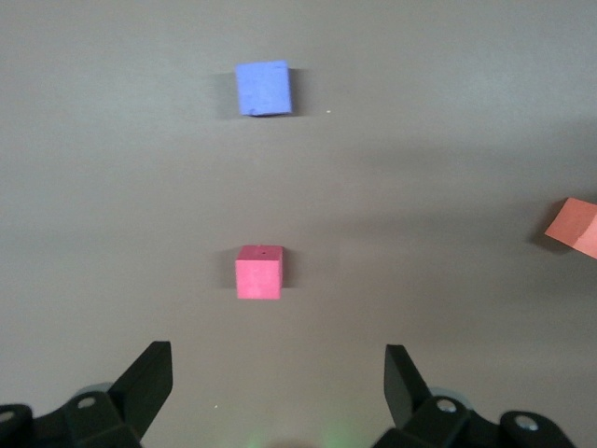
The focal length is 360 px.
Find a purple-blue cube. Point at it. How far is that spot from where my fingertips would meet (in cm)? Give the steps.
Where the fingertips would meet: pixel (278, 364), depth ≈ 16.4 cm
Purple-blue cube: pixel (262, 81), depth ≈ 43.1 cm
Forward = object depth - fingertip depth = 43.1 - 16.4 = 26.7 cm
Right of the fingertips ≈ -3.6 cm
Down from the fingertips ≈ -23.7 cm
Distance = sqrt(forward^2 + right^2 + down^2) = sqrt(26.7^2 + (-3.6)^2 + (-23.7)^2) = 35.9 cm
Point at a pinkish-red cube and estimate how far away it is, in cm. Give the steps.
Position in the image: (257, 261)
Edges: (258, 245), (258, 299)
Size in the image = 299 - 245 = 54 px
Physical size ≈ 7.8 cm
Depth = focal length * physical size / size in the image = 360 * 7.8 / 54 = 52.0 cm
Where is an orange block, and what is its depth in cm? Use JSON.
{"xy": [573, 228], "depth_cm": 48.9}
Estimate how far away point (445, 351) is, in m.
0.595
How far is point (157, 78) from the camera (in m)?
0.484
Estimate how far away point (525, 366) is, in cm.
60.0
